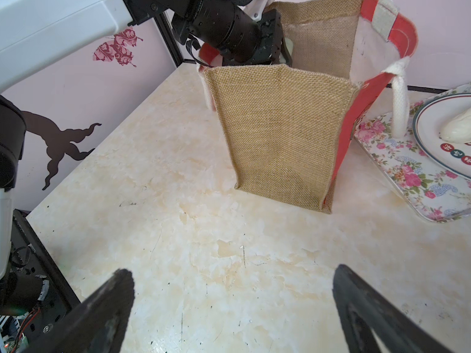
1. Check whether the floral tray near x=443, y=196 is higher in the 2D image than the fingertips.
Yes.
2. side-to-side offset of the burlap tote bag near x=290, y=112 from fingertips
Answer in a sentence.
The lateral offset of the burlap tote bag near x=290, y=112 from the gripper fingertips is 7.1 cm to the right.
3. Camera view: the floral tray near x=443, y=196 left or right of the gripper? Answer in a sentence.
Relative to the gripper, the floral tray near x=443, y=196 is on the right.
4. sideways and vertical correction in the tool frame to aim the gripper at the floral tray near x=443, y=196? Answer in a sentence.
The gripper should go 34.0 cm to the right and 10.6 cm down.
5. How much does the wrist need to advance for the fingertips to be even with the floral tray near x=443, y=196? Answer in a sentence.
Counting only the direction the gripper points, the floral tray near x=443, y=196 is ahead of the jaw tips by 21.6 cm.
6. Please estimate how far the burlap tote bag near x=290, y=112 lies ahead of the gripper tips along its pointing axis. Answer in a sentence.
The burlap tote bag near x=290, y=112 lies ahead of the gripper tips, along the gripper axis, by 20.0 cm.
